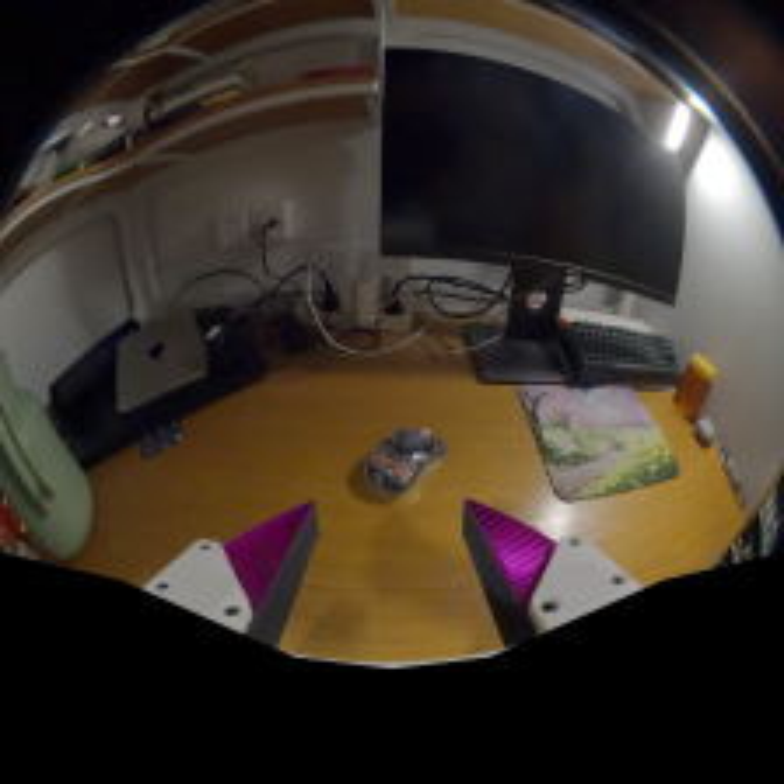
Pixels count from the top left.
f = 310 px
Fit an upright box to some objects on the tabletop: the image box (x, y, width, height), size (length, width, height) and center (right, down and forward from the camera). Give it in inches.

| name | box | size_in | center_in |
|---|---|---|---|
| gray game controller | [364, 427, 80, 67] | [3.3, 2.0, 1.3] | [0.5, 2.9, 12.6] |

